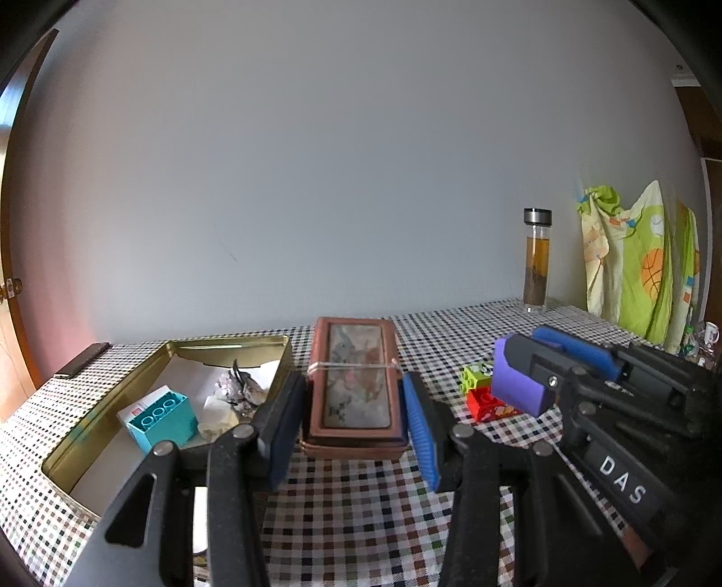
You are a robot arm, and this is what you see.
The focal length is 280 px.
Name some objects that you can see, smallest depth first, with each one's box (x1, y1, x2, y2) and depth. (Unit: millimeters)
1. teal toy block: [126, 391, 198, 454], 193 mm
2. crumpled plastic wrapper: [198, 396, 241, 442], 221 mm
3. red toy block: [467, 387, 522, 423], 222 mm
4. green toy block: [460, 362, 493, 394], 258 mm
5. glass tea bottle: [523, 208, 552, 312], 435 mm

